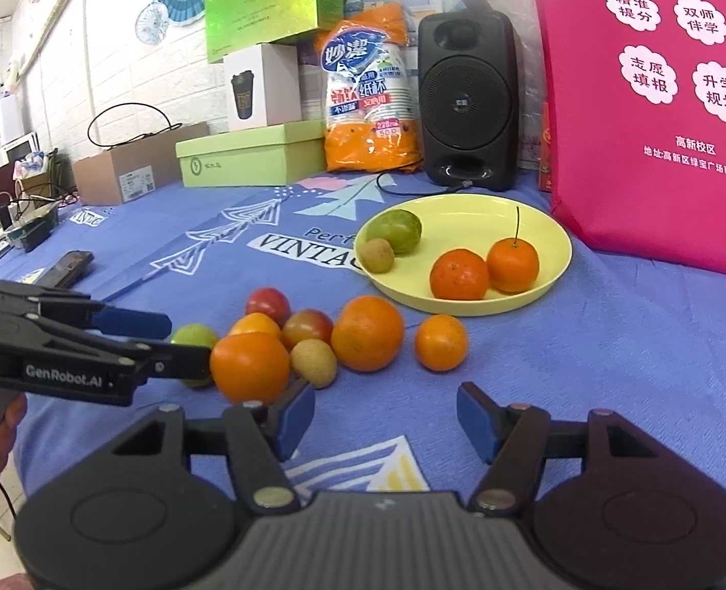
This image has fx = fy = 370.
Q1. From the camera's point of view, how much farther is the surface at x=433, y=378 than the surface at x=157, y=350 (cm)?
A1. 3.2 centimetres

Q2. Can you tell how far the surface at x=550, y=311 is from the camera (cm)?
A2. 24.1 centimetres

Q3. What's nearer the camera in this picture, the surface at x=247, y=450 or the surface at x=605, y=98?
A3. the surface at x=247, y=450

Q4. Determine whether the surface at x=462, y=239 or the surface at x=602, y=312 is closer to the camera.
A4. the surface at x=602, y=312

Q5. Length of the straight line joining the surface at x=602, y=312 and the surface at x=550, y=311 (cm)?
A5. 4.0 centimetres

